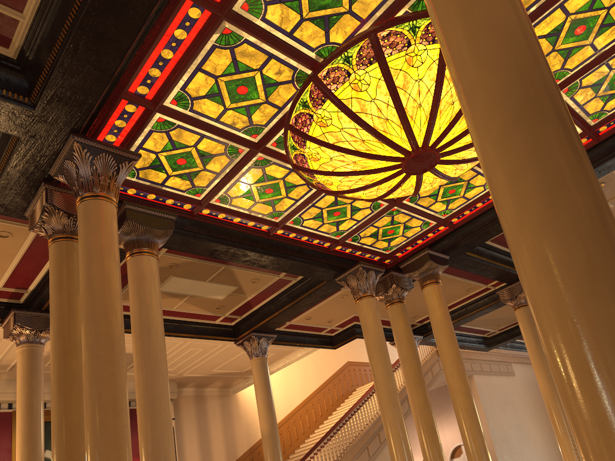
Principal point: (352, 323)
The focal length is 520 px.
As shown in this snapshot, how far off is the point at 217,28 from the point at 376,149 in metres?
2.00

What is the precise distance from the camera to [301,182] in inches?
271

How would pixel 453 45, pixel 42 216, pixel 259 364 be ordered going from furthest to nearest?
pixel 259 364, pixel 42 216, pixel 453 45

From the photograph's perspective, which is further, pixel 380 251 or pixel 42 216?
pixel 380 251

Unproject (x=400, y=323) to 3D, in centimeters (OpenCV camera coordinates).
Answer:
(92, 0, 935)

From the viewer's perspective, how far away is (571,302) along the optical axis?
1615mm

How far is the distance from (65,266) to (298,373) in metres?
13.5

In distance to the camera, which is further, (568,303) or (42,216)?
(42,216)

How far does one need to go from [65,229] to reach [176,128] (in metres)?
1.59

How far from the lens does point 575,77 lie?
6041 mm

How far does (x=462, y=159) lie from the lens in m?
6.27

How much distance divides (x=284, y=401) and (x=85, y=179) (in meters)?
13.3

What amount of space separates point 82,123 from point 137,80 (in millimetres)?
636

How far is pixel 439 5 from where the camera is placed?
2126 millimetres

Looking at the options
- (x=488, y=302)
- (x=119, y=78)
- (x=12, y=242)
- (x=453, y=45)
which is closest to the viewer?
(x=453, y=45)

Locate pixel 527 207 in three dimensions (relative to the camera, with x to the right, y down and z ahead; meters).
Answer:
(0.59, -0.39, 1.75)

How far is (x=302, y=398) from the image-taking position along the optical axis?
18259mm

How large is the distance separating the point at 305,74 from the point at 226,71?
77cm

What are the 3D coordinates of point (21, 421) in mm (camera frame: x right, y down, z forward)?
(-4659, 1407, 7478)

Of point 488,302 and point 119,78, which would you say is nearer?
point 119,78

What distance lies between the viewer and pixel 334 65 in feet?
16.5

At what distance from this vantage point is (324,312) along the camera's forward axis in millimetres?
11539

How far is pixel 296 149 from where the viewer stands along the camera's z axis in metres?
6.00
